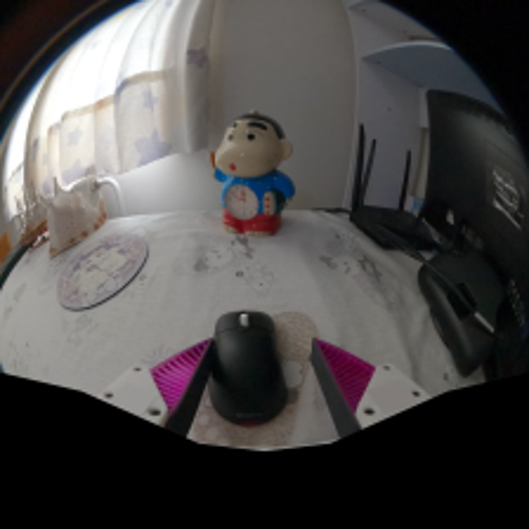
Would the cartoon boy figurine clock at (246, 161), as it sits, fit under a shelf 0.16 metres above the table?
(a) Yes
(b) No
(b) No
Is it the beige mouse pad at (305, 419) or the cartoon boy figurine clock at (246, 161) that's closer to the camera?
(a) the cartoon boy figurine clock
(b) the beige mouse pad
(b) the beige mouse pad
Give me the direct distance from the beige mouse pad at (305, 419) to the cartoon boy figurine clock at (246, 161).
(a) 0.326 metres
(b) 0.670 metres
(a) 0.326 metres
